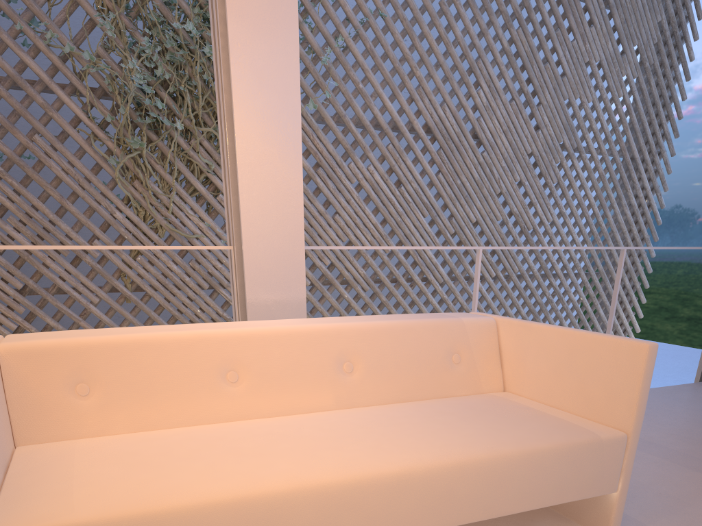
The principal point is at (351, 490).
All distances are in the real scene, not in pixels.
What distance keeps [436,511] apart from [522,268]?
134 inches

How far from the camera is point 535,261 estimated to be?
151 inches

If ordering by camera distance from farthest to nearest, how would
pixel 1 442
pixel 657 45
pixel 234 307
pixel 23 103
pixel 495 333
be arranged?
1. pixel 657 45
2. pixel 23 103
3. pixel 234 307
4. pixel 495 333
5. pixel 1 442

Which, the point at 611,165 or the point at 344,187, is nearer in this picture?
the point at 344,187

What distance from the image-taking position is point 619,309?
432 centimetres

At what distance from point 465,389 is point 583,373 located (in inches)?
9.5

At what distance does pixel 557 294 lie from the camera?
13.0 ft

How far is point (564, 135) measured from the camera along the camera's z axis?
11.5ft

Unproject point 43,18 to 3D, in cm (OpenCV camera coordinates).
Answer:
(-117, -179, 214)

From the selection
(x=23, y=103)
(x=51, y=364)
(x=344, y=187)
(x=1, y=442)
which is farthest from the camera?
(x=344, y=187)

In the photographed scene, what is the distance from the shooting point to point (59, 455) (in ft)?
2.66

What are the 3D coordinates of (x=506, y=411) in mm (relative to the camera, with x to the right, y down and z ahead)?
(279, -140, 1015)

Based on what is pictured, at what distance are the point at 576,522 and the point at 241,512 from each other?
2.24 feet

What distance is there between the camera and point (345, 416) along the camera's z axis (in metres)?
0.99

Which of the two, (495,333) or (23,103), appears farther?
(23,103)

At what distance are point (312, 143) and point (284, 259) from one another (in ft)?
6.19

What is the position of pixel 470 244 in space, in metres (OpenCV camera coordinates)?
(0.74, -1.51, 3.48)

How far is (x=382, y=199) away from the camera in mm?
3070

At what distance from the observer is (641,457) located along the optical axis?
142 cm

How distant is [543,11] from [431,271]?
1.51m

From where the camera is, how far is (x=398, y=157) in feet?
9.93

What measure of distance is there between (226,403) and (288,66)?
78 centimetres

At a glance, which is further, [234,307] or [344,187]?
[344,187]
